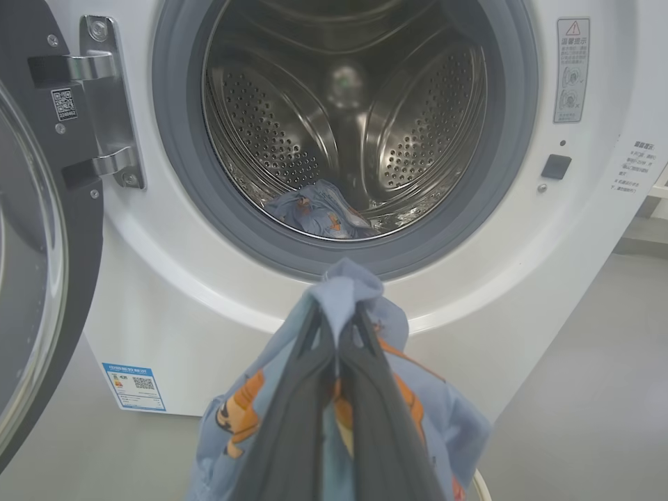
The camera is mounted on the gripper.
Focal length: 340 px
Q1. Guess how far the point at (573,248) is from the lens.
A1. ~0.330m.

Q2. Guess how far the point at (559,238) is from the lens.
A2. ~0.326m.

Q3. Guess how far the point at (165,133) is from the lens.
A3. ~0.290m.

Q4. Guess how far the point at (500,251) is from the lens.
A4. ~0.352m.

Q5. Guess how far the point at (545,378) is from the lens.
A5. ~0.670m.

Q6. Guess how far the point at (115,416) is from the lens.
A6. ~0.512m.

